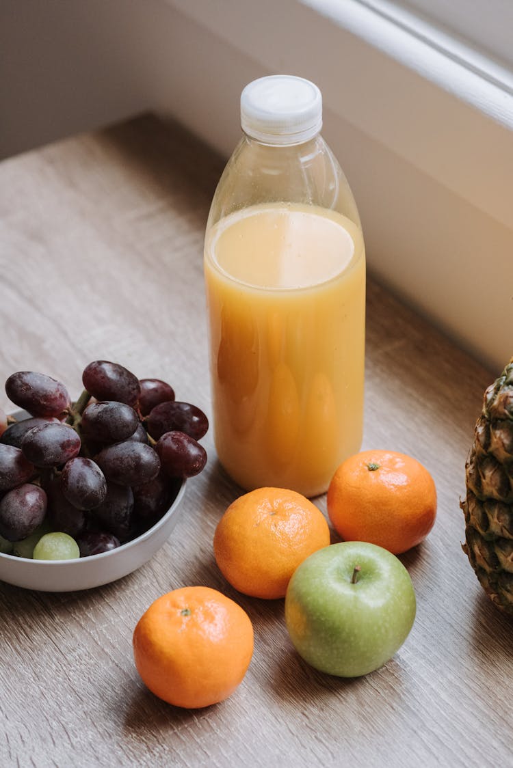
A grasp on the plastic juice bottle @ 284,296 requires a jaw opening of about 3.4 in.
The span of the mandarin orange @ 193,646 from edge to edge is 2.4 in.
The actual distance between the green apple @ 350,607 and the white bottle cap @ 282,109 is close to 9.9 in.
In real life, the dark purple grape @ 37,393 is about 1.4 in long.
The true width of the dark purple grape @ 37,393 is 0.9 in.
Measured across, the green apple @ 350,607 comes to 2.7 in.
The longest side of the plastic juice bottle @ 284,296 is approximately 8.9 in.
